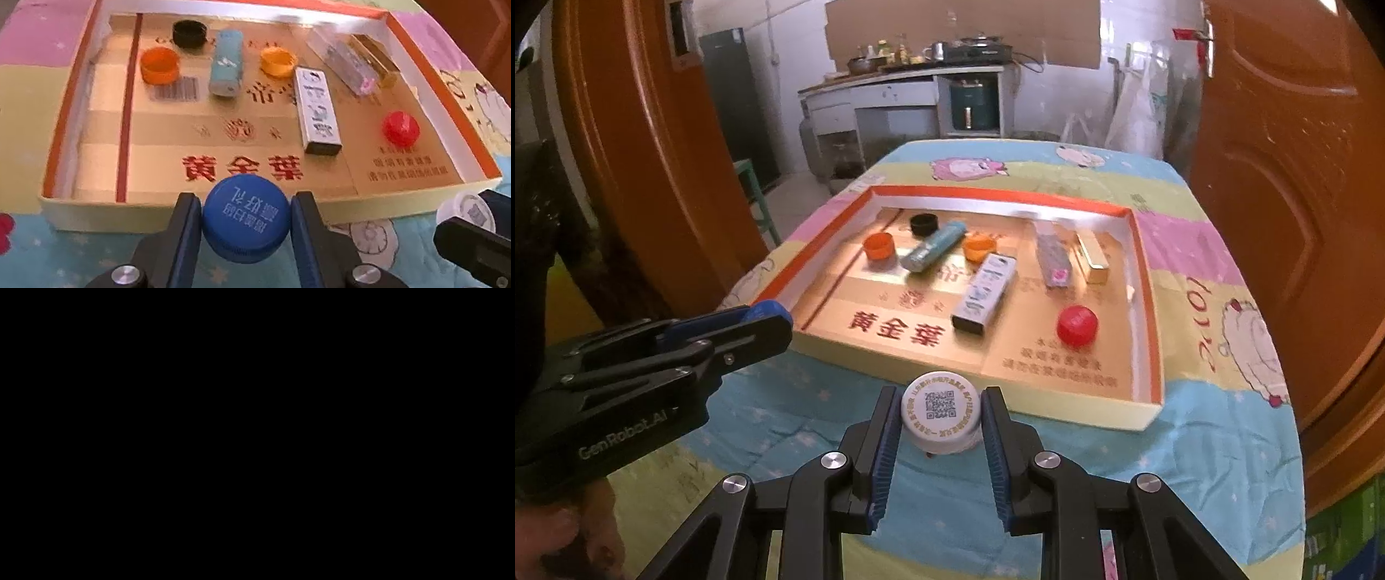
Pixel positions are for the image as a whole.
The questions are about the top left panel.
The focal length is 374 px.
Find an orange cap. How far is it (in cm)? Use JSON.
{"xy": [160, 66], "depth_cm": 27.2}
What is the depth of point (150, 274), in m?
0.082
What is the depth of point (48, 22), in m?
0.308
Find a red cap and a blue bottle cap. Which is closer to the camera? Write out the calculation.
Red cap: at (400, 129), depth ~ 27.1 cm
Blue bottle cap: at (245, 220), depth ~ 11.3 cm
Compare the depths: 11.3 < 27.1
Closer to the camera: blue bottle cap
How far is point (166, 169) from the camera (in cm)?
22.1
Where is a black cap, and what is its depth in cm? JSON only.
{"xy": [189, 35], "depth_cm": 32.3}
